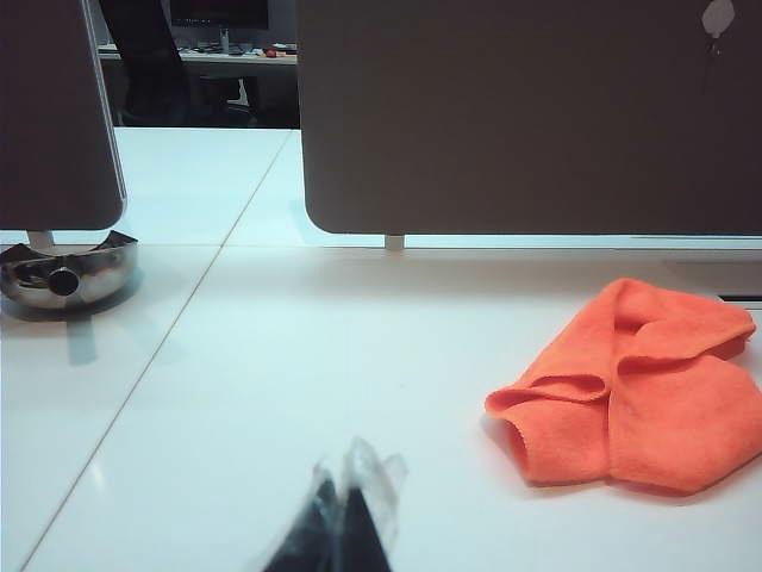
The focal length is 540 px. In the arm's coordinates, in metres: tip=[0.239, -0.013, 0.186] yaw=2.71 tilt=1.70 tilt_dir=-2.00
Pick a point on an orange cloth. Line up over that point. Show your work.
Orange cloth: pixel (643, 395)
Going straight down, the gripper lands: below the picture
Offset right in the picture ≈ 0.179 m
Offset up in the picture ≈ 0.247 m
Picture right, in the arm's axes = (cos(yaw), sin(yaw)) = (cos(2.71), sin(2.71)) = (-0.908, 0.418)
Picture up, in the arm's axes = (-sin(yaw), cos(yaw)) = (-0.418, -0.908)
Move = offset right * picture right + offset up * picture up = 0.179 * (-0.908, 0.418) + 0.247 * (-0.418, -0.908) = (-0.266, -0.149) m
Target = tip + move = (0.239, -0.013) + (-0.266, -0.149) = (-0.027, -0.162) m
Distance to move = sqrt((-0.266)^2 + (-0.149)^2) = 0.305 m
Already lined up (within 0.02 m)? 0.305 >= 0.02, so no
